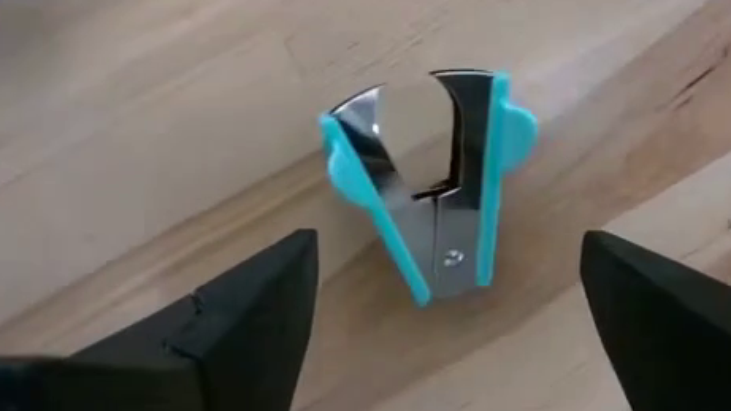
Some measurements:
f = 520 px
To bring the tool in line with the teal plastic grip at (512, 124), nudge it right.
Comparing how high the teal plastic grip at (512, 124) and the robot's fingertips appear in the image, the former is higher.
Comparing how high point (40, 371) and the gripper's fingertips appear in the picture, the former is lower.
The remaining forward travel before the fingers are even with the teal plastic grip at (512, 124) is 0.7 in.
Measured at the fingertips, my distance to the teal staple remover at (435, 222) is 0.5 in.
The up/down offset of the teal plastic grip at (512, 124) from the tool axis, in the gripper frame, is 1.0 in up.
